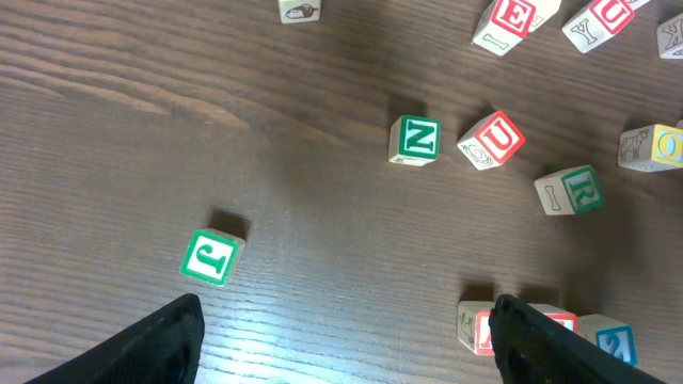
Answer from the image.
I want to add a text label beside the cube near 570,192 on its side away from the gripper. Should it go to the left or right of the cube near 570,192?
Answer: right
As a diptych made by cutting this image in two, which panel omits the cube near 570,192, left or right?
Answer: left
